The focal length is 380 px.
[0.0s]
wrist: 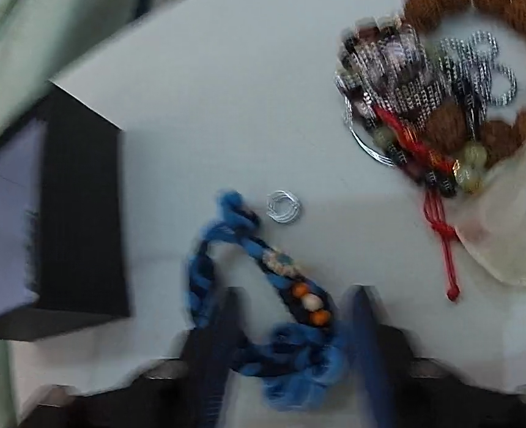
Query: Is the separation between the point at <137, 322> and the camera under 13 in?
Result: yes
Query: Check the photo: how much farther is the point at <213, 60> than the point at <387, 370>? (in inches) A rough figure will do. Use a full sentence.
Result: The difference in camera distance, the point at <213, 60> minus the point at <387, 370>, is 4 in.
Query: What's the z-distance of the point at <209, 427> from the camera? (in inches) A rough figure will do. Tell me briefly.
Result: The point at <209, 427> is at a depth of 3 in.
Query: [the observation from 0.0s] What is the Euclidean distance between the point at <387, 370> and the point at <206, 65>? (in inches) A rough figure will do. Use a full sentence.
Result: The segment joining the point at <387, 370> and the point at <206, 65> has a length of 7 in.
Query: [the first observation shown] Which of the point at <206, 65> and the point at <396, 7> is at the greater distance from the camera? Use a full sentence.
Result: Between the point at <206, 65> and the point at <396, 7>, the greater distance from the camera belongs to the point at <206, 65>.
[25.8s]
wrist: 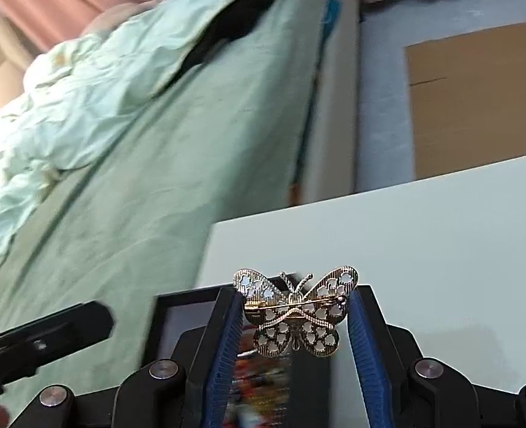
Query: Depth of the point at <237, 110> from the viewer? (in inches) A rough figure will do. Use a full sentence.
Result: Seen from the camera, the point at <237, 110> lies at a depth of 19 in.
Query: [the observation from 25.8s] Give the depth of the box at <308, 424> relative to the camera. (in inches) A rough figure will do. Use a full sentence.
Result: The camera sees the box at <308, 424> at a depth of 6 in.
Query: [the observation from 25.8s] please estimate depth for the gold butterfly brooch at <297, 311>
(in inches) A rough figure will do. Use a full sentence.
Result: The photo places the gold butterfly brooch at <297, 311> at a depth of 5 in.
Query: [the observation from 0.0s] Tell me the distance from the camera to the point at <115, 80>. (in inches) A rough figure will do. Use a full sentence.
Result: The camera's distance to the point at <115, 80> comes out to 9 in.
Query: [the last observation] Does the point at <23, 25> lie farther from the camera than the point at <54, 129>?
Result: yes
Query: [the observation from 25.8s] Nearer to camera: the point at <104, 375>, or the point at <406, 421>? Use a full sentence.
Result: From the camera's viewpoint, the closer of the point at <104, 375> and the point at <406, 421> is the point at <406, 421>.
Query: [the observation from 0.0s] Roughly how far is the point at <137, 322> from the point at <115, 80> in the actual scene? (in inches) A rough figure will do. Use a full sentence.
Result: A straight line from the point at <137, 322> to the point at <115, 80> would be 6 in long.
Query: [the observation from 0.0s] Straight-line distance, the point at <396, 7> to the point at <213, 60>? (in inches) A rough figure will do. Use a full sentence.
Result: A straight line from the point at <396, 7> to the point at <213, 60> would be 4 in long.
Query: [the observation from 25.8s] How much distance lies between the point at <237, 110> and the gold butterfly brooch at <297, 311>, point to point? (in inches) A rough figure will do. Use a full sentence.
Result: Going straight from the point at <237, 110> to the gold butterfly brooch at <297, 311> covers 16 in.
